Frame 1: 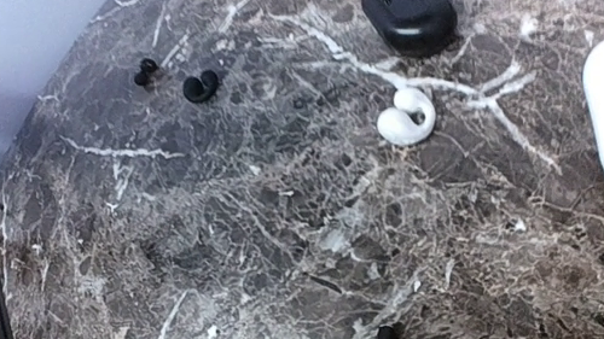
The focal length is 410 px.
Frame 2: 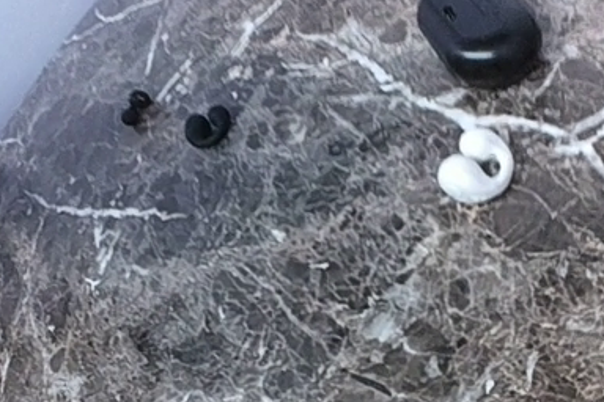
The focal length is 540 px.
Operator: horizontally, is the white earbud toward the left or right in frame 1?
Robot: right
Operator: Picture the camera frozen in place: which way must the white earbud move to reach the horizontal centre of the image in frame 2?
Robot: left
